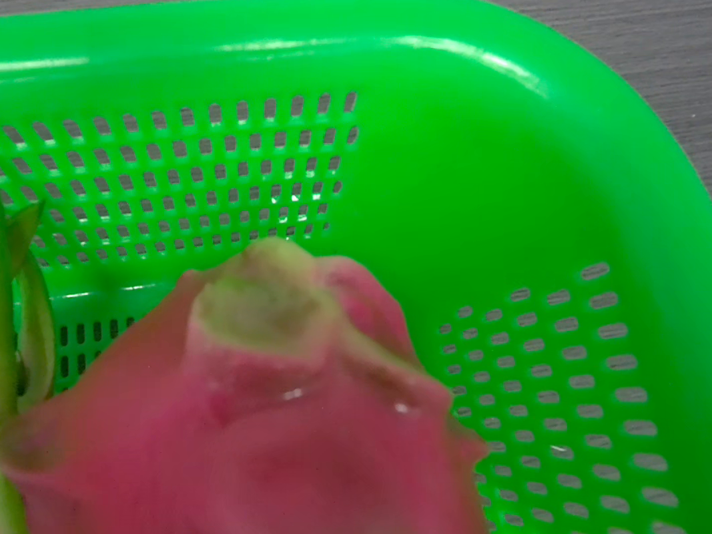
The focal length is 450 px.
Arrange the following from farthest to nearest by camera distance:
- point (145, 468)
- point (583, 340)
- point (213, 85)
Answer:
1. point (583, 340)
2. point (213, 85)
3. point (145, 468)

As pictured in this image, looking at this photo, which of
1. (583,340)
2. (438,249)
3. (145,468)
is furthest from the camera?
(438,249)

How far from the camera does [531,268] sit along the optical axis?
0.14 m

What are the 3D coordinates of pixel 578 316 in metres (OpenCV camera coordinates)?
(0.056, 0.013, 0.132)

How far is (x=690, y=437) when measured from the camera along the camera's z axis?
0.11 meters

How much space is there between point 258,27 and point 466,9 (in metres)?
0.05

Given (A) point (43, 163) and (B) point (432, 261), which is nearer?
(A) point (43, 163)

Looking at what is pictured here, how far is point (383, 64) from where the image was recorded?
117 millimetres

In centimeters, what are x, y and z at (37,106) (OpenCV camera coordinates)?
(-7.6, -3.6, 9.6)

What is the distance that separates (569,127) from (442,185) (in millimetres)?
35

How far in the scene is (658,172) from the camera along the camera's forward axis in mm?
119

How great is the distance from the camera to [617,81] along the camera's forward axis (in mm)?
124

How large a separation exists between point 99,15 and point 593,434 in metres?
0.16

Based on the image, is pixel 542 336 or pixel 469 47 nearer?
pixel 469 47

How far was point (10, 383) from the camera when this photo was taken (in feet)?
0.33

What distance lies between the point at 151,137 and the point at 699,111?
0.27m

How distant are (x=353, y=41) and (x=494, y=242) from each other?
0.229ft

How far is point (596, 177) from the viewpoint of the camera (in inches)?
4.78

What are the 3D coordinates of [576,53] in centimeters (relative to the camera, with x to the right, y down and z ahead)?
(5.0, -4.7, 12.3)

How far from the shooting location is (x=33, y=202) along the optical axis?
0.12m

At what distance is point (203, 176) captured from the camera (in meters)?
0.14

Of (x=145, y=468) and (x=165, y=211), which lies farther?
(x=165, y=211)

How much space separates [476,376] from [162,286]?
122 mm
